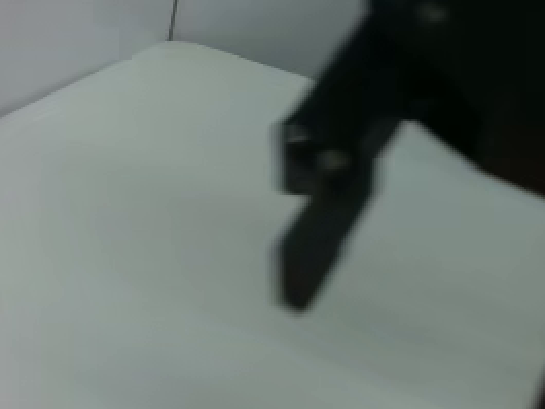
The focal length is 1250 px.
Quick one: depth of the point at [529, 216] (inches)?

I'd say 27.6 in.

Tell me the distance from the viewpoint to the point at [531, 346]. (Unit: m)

Depth: 0.567 m.

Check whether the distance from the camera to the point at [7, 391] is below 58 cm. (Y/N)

Y.

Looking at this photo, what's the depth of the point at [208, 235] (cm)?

61.0 cm, roughly.

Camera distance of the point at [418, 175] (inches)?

28.7 in or so.

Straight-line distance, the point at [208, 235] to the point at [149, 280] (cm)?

It comes to 5.9 cm.

